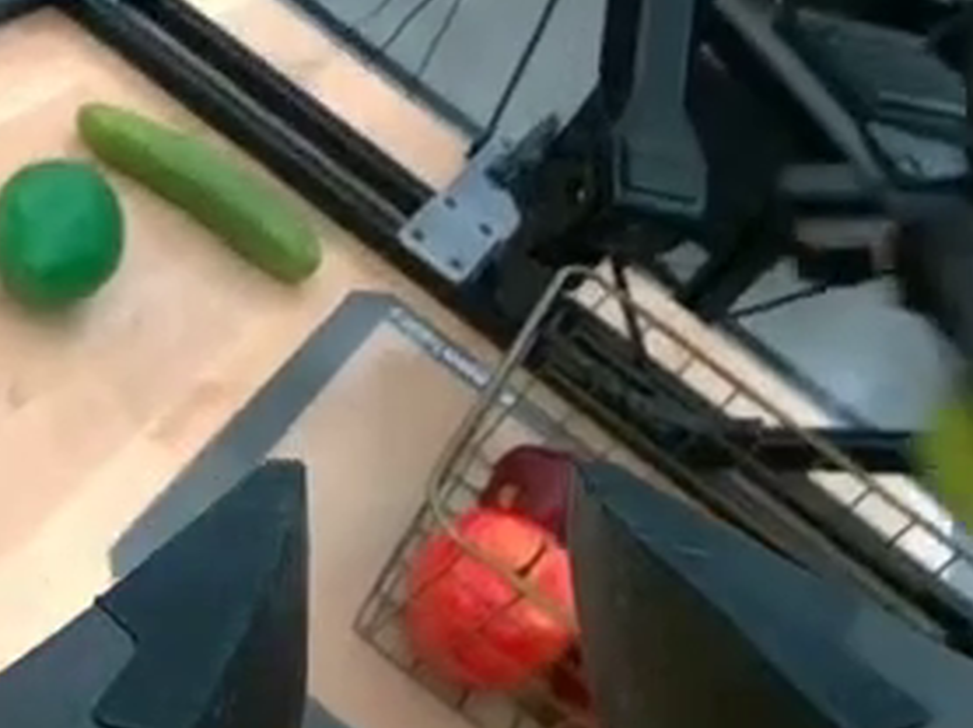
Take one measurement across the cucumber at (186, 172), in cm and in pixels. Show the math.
Physical size: about 16.4 cm
Endpoints: (87, 106), (320, 262)
Apparent size = sqrt((320 - 87)^2 + (262 - 106)^2) = 280 px
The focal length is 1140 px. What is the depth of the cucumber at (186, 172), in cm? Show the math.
Depth = focal length * physical size / apparent size = 1140 * 16.4 / 280 = 66.8 cm
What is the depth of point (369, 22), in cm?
269.4
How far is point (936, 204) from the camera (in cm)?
40.2
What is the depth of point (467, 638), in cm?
49.9
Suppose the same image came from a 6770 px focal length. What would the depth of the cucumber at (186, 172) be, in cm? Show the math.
Depth = focal length * physical size / apparent size = 6770 * 16.4 / 280 = 396.5 cm
